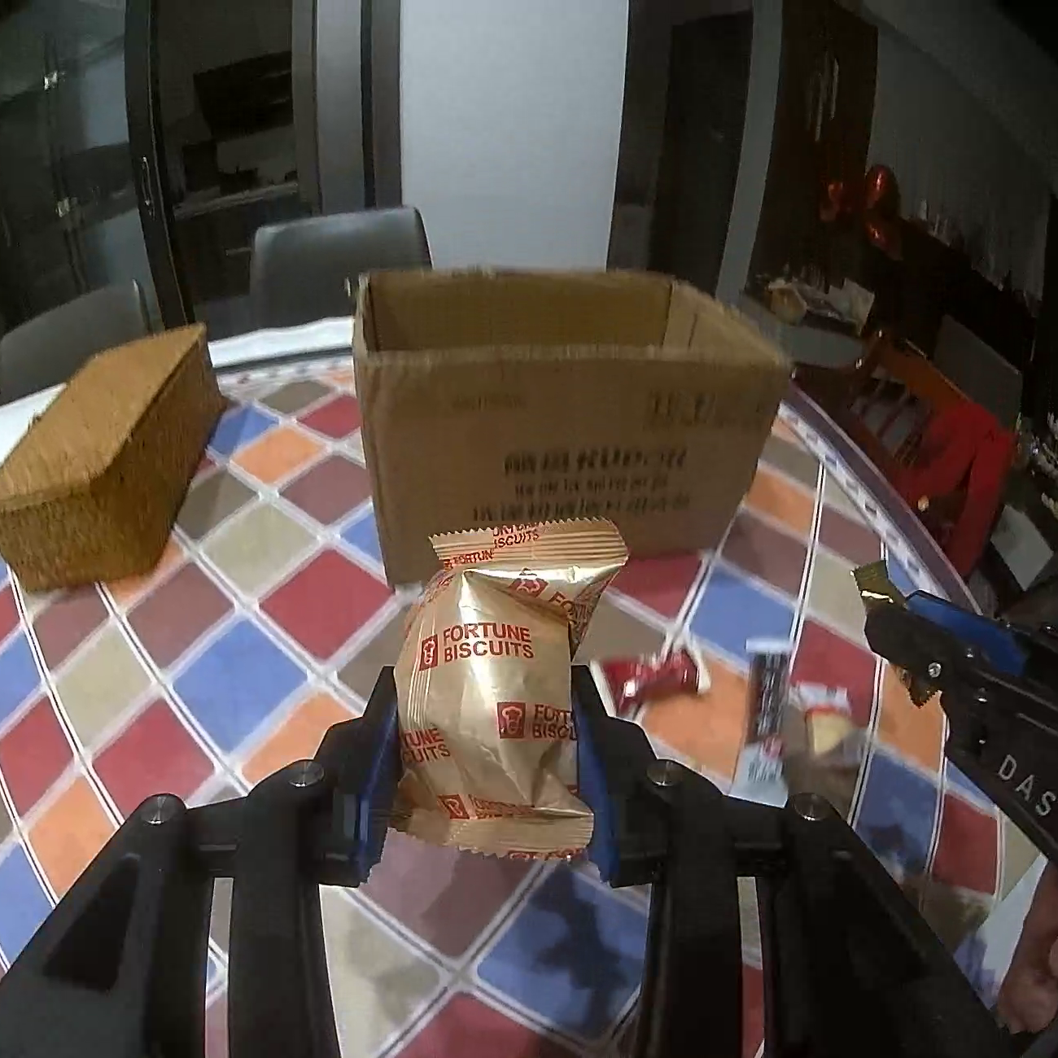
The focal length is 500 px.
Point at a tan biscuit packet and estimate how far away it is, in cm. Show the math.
Position in the image: (496, 626)
Edges: (396, 666), (570, 689)
Span in pixels = sqrt((570 - 396)^2 + (689 - 666)^2) = 176 px
True span ≈ 3.6 cm
Distance = focal length * true span / span in pixels = 500 * 3.6 / 176 = 10.2 cm
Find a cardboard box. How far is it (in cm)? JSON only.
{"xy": [622, 398], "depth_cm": 22.3}
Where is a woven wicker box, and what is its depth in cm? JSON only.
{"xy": [84, 501], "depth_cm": 24.8}
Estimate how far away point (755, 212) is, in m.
1.779
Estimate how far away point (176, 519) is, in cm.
34.6
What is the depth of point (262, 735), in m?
0.235
